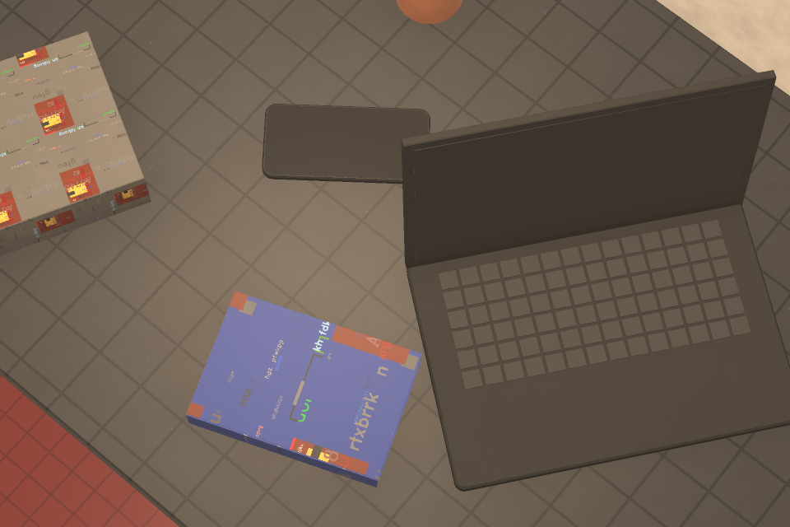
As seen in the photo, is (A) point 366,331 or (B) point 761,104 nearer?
(B) point 761,104

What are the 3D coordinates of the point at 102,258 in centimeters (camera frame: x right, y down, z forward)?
(-26.7, -0.5, 161.8)

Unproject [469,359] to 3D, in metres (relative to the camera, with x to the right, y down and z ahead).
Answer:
(0.066, 0.085, 1.579)

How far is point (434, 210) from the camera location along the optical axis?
1.53 meters

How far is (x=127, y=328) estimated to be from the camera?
1.59m

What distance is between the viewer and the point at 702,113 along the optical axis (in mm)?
1494

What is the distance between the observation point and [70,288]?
1607mm

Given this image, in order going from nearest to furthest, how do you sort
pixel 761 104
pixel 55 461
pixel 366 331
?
pixel 761 104
pixel 366 331
pixel 55 461

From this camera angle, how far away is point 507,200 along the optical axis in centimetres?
154.5

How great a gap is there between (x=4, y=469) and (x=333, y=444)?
1076 millimetres

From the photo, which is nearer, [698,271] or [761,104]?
[761,104]

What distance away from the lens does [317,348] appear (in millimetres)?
1564

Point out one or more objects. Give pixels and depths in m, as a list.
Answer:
- laptop [593,282]: 1.607 m
- book [304,389]: 1.551 m

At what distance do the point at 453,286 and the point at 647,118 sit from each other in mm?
243

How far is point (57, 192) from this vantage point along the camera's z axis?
1.58 m

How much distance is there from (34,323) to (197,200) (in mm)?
186

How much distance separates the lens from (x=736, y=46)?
7.323ft

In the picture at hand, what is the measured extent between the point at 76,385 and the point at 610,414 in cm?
47.3
